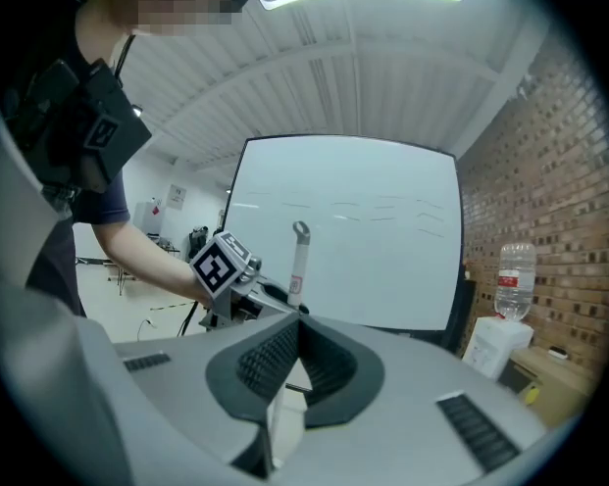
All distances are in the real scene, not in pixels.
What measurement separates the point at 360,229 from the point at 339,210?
0.393ft

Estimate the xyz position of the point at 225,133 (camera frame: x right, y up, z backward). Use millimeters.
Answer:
(-1448, 1986, -2099)

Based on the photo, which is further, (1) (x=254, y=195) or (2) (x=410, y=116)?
(2) (x=410, y=116)

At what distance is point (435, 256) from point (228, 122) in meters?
3.015

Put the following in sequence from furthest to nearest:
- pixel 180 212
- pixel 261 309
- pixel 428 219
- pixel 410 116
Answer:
pixel 180 212
pixel 410 116
pixel 428 219
pixel 261 309

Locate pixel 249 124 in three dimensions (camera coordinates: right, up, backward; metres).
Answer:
(-0.888, 1.911, -1.903)

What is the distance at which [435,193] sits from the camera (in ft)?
1.732

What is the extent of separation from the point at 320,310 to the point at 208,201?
15.756 feet

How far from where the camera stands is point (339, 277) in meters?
0.587

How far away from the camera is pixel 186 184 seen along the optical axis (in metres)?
3.255

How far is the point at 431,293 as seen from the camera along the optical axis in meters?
0.504

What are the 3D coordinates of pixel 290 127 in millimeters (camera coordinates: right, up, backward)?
(-210, 1797, -1931)

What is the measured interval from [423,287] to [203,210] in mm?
5028

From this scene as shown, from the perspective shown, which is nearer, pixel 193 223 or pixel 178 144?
pixel 178 144

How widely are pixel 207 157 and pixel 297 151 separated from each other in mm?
3636

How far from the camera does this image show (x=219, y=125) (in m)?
1.882

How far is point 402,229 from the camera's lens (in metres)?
0.552

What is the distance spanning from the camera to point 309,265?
616 millimetres

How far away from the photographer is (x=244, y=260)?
0.214 meters

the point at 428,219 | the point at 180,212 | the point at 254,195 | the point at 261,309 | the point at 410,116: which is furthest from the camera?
the point at 180,212

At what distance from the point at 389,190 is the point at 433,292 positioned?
0.485m

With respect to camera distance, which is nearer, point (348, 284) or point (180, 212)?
point (348, 284)

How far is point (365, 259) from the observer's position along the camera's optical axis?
57.4 cm
